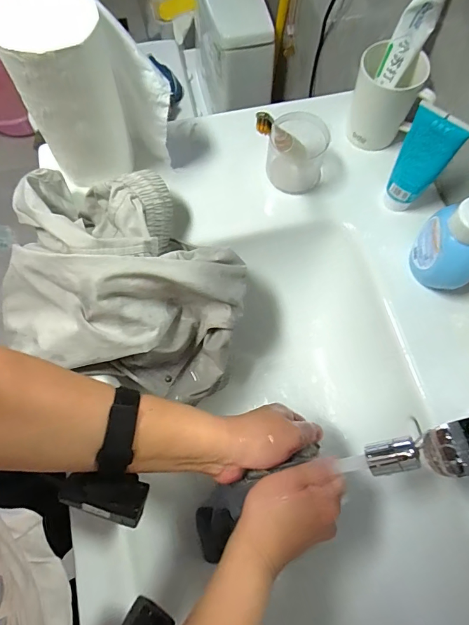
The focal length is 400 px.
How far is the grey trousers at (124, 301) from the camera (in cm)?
45.6
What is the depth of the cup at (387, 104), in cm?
52.7
